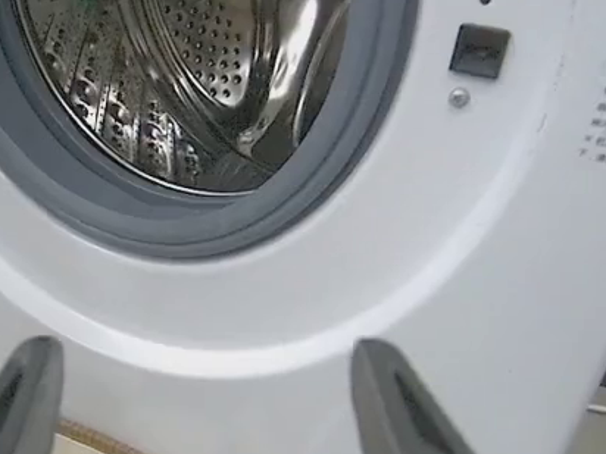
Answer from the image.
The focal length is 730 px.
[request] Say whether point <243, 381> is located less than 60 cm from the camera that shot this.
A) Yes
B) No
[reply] A
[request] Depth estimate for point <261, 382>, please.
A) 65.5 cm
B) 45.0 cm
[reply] B
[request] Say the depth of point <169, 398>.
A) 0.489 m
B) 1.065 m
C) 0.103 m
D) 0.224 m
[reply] A
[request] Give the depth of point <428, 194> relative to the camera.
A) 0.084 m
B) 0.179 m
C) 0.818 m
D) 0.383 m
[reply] D
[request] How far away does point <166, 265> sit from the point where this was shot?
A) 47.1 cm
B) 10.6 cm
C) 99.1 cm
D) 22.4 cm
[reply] A
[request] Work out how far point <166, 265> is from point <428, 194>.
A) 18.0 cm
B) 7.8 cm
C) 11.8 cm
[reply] A
